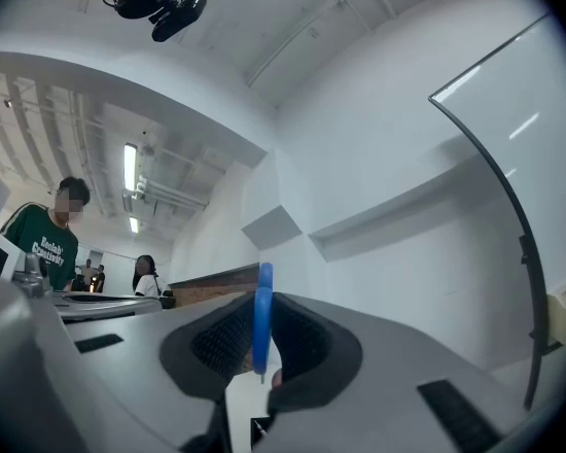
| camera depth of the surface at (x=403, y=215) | 65.4 cm |
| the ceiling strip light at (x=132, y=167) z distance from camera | 161.9 cm |
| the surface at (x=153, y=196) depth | 214.3 cm |
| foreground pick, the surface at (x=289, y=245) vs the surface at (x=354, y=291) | the surface at (x=354, y=291) |
